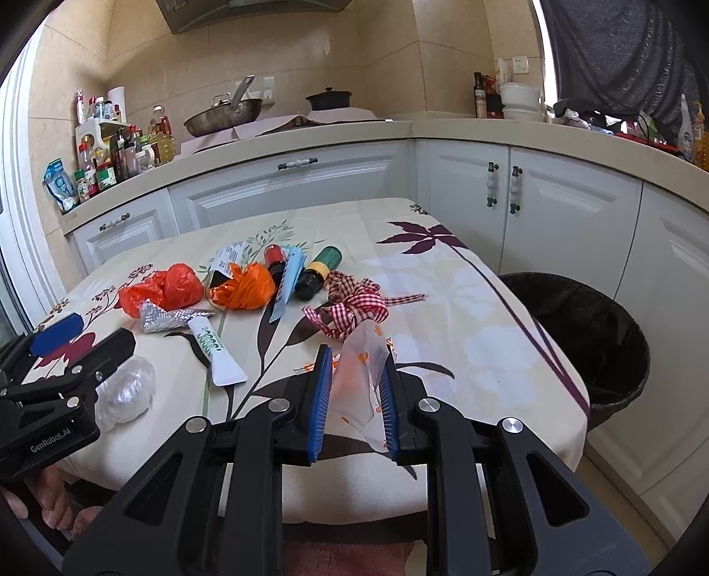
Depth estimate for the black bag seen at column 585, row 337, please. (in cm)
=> 32.0 centimetres
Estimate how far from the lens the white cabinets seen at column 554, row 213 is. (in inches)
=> 18.4 inches
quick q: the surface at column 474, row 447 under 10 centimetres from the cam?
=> yes
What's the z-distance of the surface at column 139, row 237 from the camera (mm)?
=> 611 millimetres
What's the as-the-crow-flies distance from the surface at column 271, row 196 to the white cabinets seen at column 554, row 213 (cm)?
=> 74.5 centimetres
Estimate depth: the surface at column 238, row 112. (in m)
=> 0.732 metres
